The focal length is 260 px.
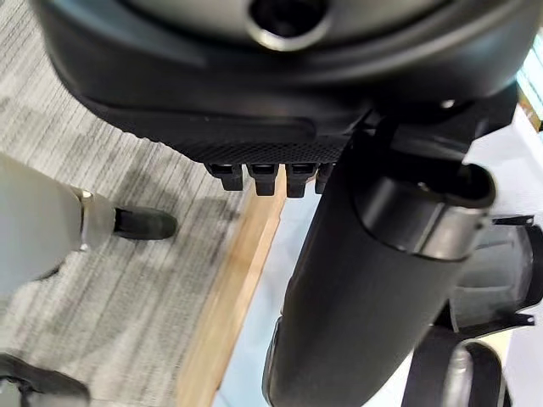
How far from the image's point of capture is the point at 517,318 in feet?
1.089

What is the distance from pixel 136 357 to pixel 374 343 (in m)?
0.618

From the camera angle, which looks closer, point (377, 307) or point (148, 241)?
point (377, 307)

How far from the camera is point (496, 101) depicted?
2.03 inches

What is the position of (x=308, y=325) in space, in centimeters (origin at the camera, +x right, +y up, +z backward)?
(0.7, -3.2, -7.3)

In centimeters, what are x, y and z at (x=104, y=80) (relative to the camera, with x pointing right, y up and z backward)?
(-3.5, 2.6, -4.9)

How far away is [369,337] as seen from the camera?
6.6 cm

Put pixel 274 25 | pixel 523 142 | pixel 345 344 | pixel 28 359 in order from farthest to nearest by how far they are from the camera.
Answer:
pixel 28 359 > pixel 523 142 > pixel 345 344 > pixel 274 25

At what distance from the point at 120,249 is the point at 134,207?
8.9 cm

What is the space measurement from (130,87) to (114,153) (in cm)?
57.2

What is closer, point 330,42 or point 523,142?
point 330,42

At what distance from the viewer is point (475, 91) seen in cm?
4.9

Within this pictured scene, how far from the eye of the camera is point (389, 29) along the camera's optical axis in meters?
0.042

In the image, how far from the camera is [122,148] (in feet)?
1.723

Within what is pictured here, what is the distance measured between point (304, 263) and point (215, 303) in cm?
52.4

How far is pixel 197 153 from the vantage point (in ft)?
0.293

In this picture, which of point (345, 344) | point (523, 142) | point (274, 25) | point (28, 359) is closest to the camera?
point (274, 25)

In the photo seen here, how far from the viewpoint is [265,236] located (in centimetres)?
47.4

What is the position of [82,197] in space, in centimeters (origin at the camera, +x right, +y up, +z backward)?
(-22.4, 1.7, -28.6)

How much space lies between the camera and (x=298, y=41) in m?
0.044

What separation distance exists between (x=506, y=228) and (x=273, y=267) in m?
0.321

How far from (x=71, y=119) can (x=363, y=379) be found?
25.89 inches
